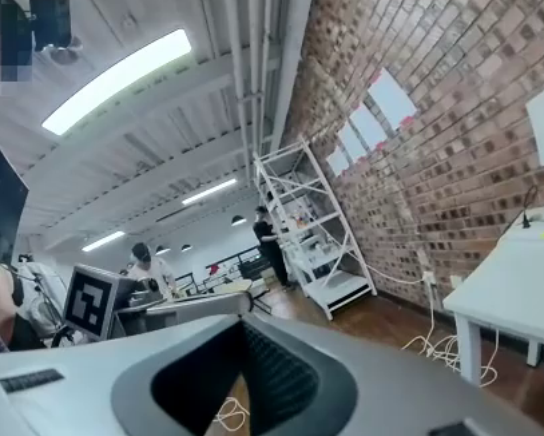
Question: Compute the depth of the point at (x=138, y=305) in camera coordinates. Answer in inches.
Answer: ~6.5in

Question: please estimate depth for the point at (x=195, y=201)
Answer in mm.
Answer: ~4045mm

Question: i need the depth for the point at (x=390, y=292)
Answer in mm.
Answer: ~1771mm

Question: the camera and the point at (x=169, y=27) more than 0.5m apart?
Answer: yes

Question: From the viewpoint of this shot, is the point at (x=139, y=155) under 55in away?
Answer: no

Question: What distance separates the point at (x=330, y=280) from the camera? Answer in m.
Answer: ~2.626m

